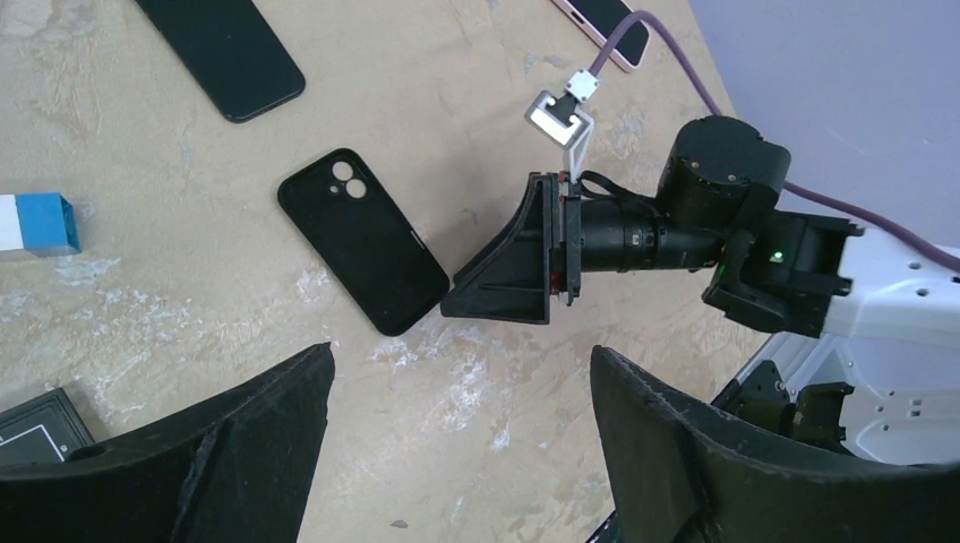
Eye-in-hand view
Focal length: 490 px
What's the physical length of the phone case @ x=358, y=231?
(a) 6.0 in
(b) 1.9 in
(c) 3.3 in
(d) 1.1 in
(a)
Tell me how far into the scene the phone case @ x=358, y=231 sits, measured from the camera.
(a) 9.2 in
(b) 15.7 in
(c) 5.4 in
(b)
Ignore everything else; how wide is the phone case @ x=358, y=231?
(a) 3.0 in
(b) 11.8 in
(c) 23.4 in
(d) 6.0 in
(a)
